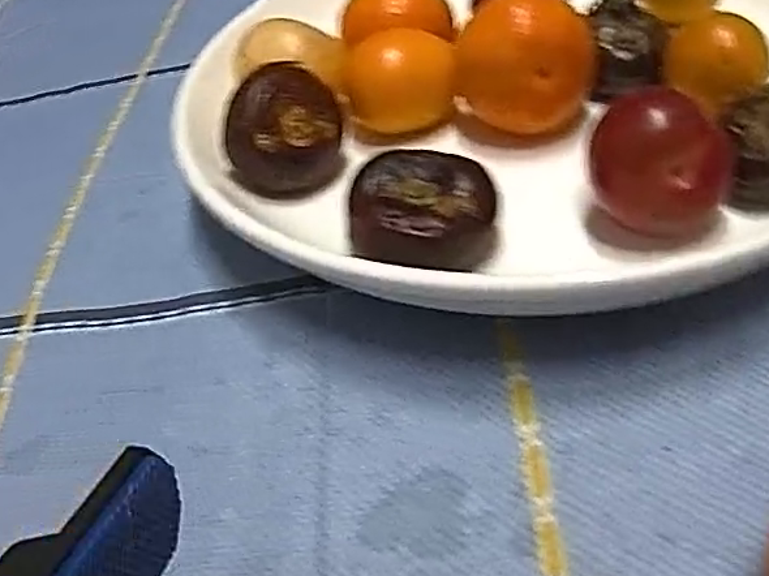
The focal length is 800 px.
- If someone named the wrong side of the dark chestnut located at (286, 125) for the big orange located at (524, 48) from the camera's view, which side would the error say: right or left?
= left
- Tap the dark chestnut located at (286, 125) on its right side, camera view. Does the dark chestnut located at (286, 125) end up closer or farther, relative to the big orange located at (524, 48)?
= farther
